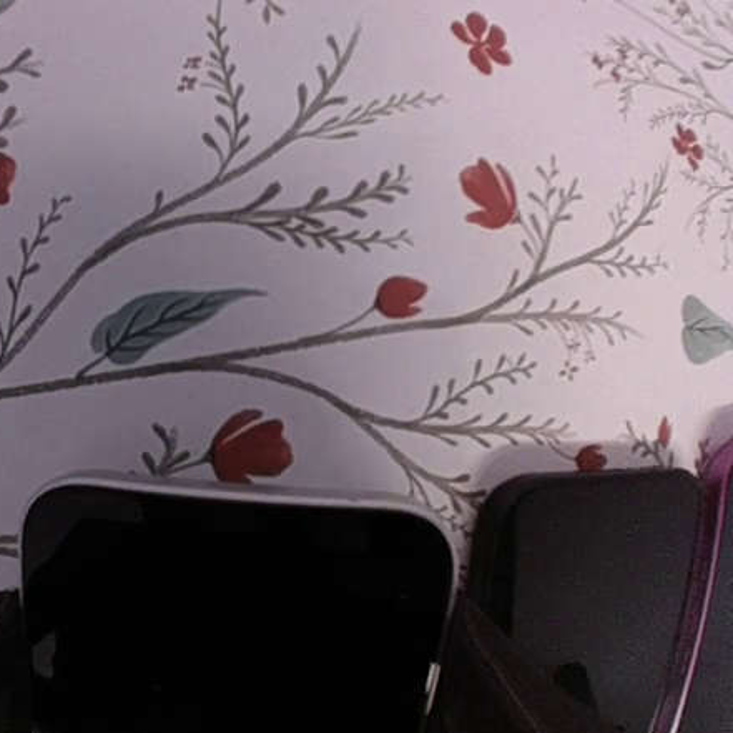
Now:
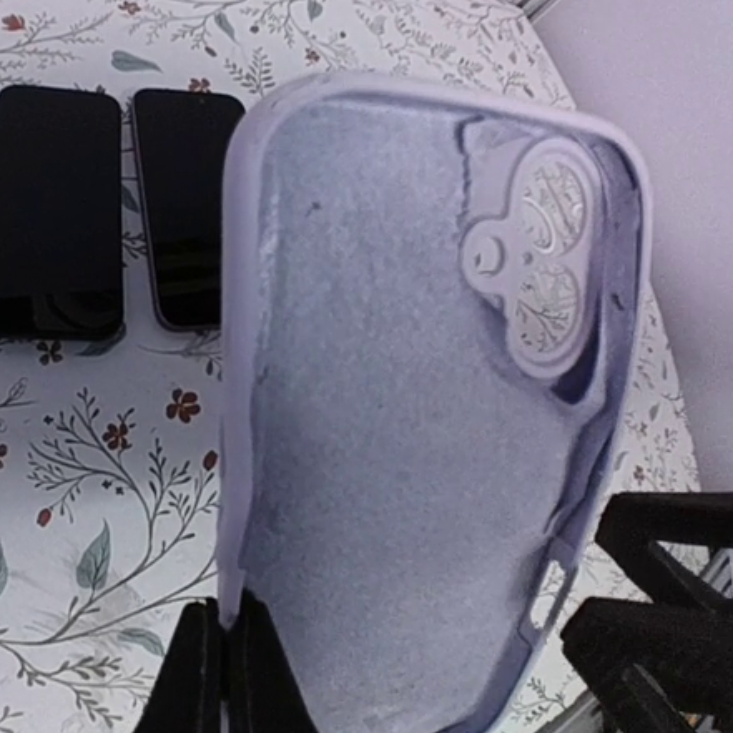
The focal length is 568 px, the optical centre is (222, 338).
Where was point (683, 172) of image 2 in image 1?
out of view
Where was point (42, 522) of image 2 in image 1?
out of view
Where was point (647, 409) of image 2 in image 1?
out of view
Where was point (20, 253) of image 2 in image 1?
out of view
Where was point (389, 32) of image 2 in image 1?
out of view
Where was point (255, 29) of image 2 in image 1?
out of view
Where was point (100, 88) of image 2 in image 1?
[665, 429]
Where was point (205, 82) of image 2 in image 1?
out of view
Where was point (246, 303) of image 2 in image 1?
moved
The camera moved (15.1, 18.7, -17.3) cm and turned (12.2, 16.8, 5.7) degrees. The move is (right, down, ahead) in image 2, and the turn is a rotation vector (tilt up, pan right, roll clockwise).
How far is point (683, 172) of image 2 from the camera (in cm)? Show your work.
Same point in image 1: out of view, so can't triangulate
Depth ≈ 47.2 cm
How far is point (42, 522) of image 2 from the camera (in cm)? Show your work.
Same point in image 1: out of view, so can't triangulate
Depth ≈ 23.2 cm
